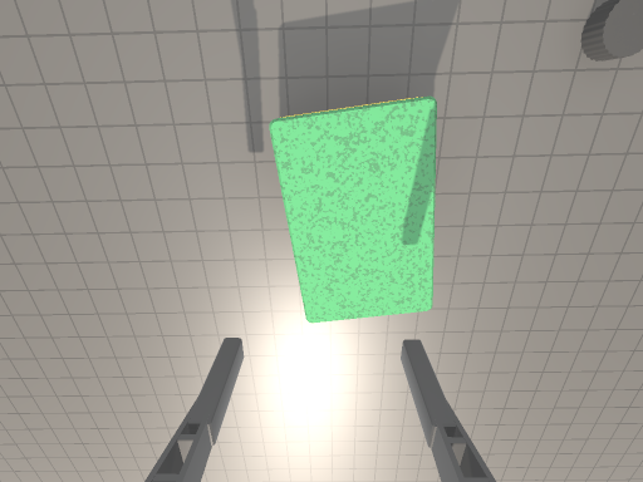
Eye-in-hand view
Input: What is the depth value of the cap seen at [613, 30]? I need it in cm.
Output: 11.7 centimeters
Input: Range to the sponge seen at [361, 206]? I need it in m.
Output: 0.127 meters
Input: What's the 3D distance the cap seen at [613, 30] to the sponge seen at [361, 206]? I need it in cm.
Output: 11.9 centimeters
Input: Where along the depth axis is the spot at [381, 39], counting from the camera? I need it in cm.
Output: 12.8 centimeters
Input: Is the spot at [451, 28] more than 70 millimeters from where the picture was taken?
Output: yes
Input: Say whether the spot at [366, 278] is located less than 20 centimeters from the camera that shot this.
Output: yes
